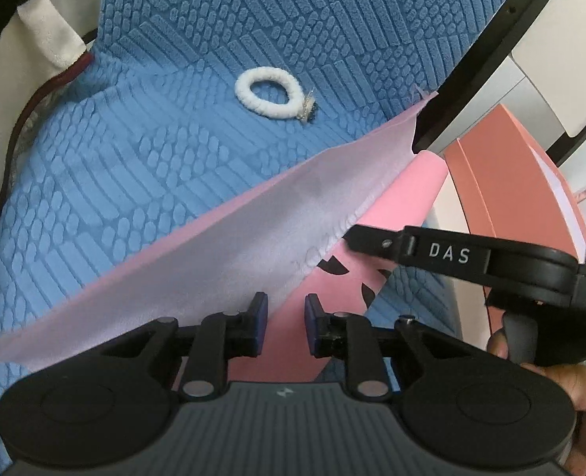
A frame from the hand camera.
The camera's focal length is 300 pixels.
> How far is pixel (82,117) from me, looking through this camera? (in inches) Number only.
7.4
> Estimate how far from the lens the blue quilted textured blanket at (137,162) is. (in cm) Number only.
20.0
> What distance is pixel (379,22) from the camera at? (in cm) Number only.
24.8
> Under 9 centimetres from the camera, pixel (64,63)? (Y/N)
N
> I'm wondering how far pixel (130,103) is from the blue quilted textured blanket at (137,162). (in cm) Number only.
6.7
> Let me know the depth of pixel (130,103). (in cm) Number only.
21.4
